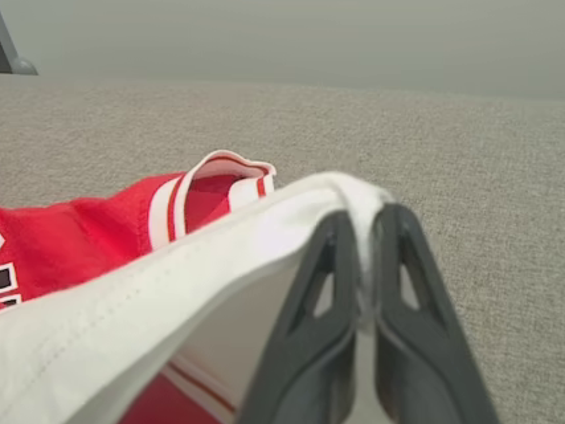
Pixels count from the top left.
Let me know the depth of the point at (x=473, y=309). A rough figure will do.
10 inches
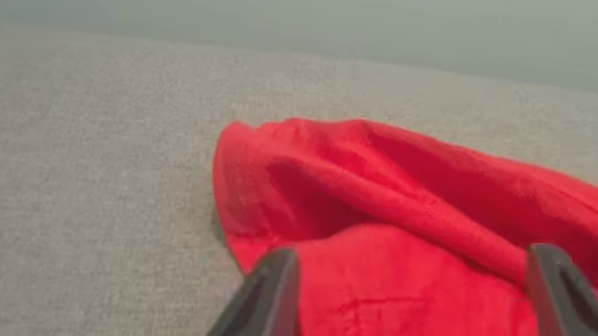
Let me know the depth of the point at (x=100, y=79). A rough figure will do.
12 inches
